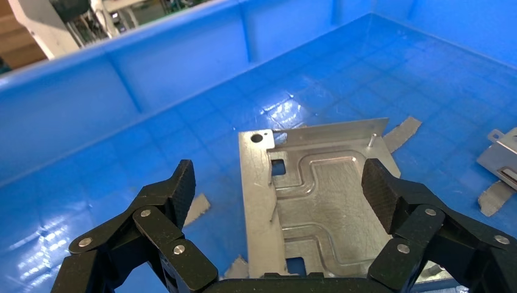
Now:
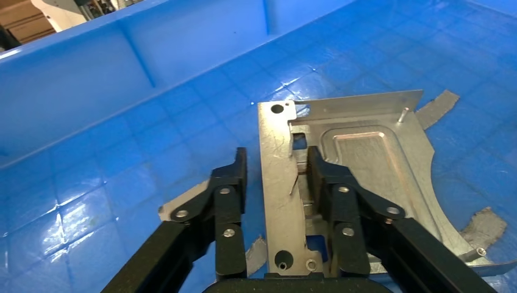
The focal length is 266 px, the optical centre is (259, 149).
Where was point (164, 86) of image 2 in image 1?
[149, 112]
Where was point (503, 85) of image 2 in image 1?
[459, 112]
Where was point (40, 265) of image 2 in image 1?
[22, 290]
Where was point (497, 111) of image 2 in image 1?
[453, 136]
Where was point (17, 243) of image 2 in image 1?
out of view
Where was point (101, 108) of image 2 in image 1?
[87, 133]
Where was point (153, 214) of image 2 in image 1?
hidden
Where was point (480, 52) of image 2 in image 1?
[439, 81]
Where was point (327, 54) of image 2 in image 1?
[304, 82]
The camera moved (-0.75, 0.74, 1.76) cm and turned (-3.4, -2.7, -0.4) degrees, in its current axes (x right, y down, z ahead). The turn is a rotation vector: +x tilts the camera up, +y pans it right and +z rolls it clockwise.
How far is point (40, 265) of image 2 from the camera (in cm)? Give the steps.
Match in image 1: (22, 290)
Lens distortion: small
Corrected for the turn = (22, 290) rotated by (3.4, 2.7, 0.4) degrees = (49, 264)
Parallax in x = 49 - 40 = 9 px, too small to triangulate
Depth by eye ≈ 20.8 cm
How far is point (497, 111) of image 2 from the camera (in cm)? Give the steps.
Match in image 1: (453, 136)
Lens distortion: small
Corrected for the turn = (453, 136) rotated by (3.4, 2.7, 0.4) degrees = (474, 121)
Parallax in x = 474 - 497 = -23 px
Pixels from centre = 474 - 259 = 215 px
Depth = (focal length × move right - pixels from centre × move ahead) / parallax = (266 × (-0.75) - 215 × 1.76) / (-23) = (-199.5 - 378.4) / (-23) = -577.9 / (-23) = 25.1 cm
